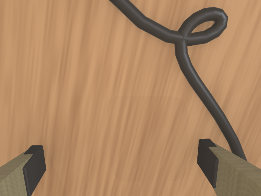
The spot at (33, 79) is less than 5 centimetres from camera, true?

No

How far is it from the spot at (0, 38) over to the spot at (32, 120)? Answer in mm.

It's about 44 millimetres.

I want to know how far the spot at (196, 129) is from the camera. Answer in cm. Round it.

11 centimetres from the camera.

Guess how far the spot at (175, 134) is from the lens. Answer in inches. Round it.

About 5 inches.

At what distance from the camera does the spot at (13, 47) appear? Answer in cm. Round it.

It's 10 centimetres away.

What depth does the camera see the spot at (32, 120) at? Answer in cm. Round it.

Depth: 11 centimetres.

